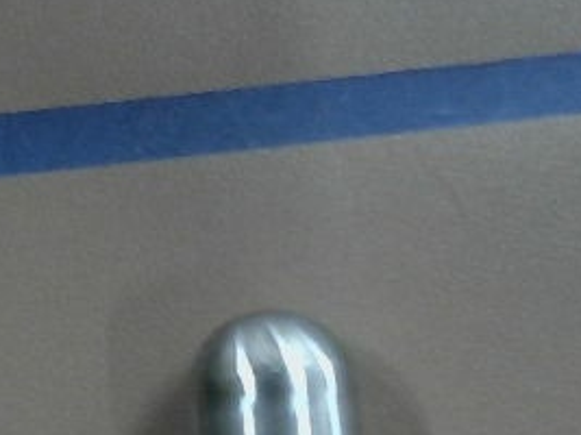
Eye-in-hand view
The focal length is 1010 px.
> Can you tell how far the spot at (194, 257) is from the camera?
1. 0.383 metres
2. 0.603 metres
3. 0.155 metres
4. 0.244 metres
3
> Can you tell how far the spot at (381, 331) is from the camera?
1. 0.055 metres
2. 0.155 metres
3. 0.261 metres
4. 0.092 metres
2
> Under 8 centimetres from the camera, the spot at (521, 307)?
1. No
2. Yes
1
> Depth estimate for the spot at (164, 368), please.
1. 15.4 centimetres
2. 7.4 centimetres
1
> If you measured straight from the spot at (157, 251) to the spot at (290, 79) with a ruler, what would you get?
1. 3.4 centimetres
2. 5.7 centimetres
1
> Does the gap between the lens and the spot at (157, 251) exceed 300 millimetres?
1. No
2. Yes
1
